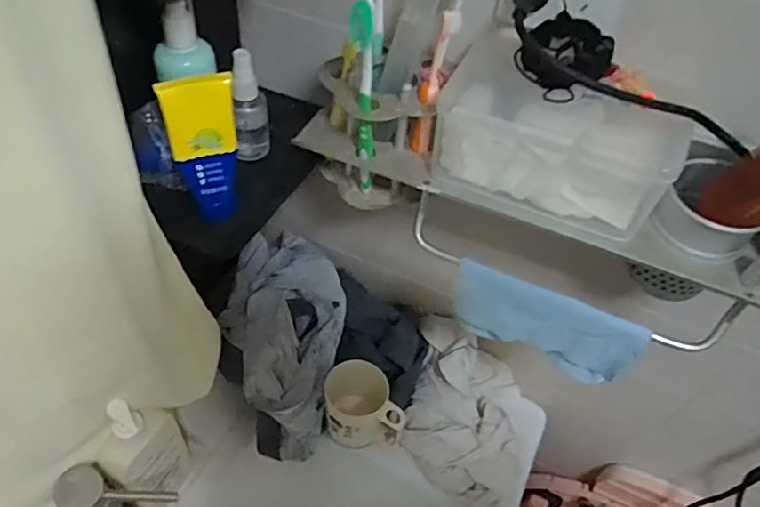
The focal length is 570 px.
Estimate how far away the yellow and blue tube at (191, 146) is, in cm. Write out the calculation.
Edge pixels: (191, 77), (216, 221)
Actual size ≈ 11.6 cm
Size in pixels = √((216 − 191)² + (221 − 77)²) = 146 px
Depth = focal length × actual size / size in pixels = 570 × 11.6 / 146 = 45.3 cm
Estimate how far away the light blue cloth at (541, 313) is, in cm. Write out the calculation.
Edge pixels: (455, 285), (635, 360)
Actual size ≈ 17.3 cm
Size in pixels = √((635 − 455)² + (360 − 285)²) = 195 px
Depth = focal length × actual size / size in pixels = 570 × 17.3 / 195 = 50.6 cm
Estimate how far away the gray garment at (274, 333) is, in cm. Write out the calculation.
Edge pixels: (302, 238), (259, 452)
Actual size ≈ 29.1 cm
Size in pixels = √((302 − 259)² + (452 − 238)²) = 218 px
Depth = focal length × actual size / size in pixels = 570 × 29.1 / 218 = 76.1 cm
